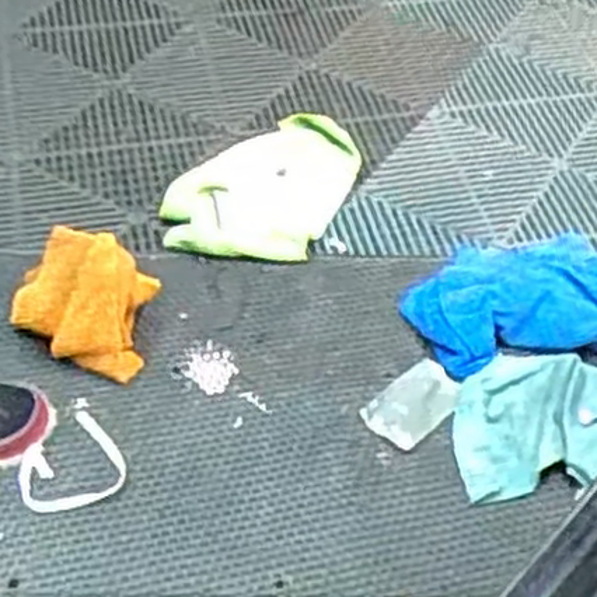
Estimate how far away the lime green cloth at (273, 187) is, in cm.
129.3
